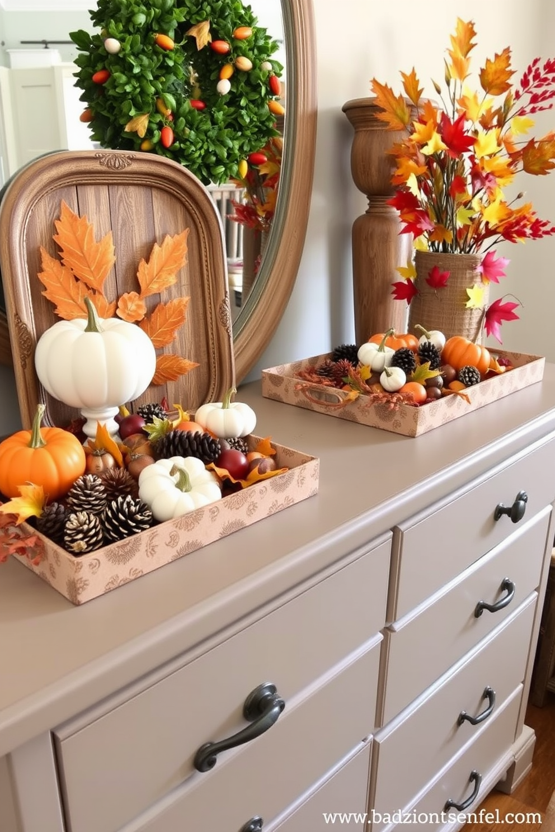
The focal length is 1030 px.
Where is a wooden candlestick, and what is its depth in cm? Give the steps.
Location: (375, 225)
Edge pixels: (368, 98), (380, 331)
Apparent size = √((380 - 368)² + (331 - 98)²) = 233 px
Physical size ≈ 39.9 cm
Depth = focal length × physical size / apparent size = 1030 × 39.9 / 233 = 176.4 cm
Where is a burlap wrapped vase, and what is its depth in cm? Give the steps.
Location: (447, 295)
Edge pixels: (442, 253), (452, 334)
Apparent size = √((452 - 442)² + (334 - 253)²) = 82 px
Physical size ≈ 13.7 cm
Depth = focal length × physical size / apparent size = 1030 × 13.7 / 82 = 172.1 cm
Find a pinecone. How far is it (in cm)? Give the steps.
Location: (188, 446)
Edge pixels: (155, 444), (220, 448)
Apparent size = √((220 - 155)² + (448 - 444)²) = 65 px
Physical size ≈ 7.8 cm
Depth = focal length × physical size / apparent size = 1030 × 7.8 / 65 = 123.6 cm
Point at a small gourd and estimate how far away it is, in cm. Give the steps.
Location: (95, 364)
Edge pixels: (35, 351), (151, 379)
Apparent size = √((151 - 35)² + (379 - 351)²) = 119 px
Physical size ≈ 14.5 cm
Depth = focal length × physical size / apparent size = 1030 × 14.5 / 119 = 125.5 cm
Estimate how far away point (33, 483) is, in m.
1.144
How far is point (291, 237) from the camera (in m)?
1.704
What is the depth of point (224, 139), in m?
1.523
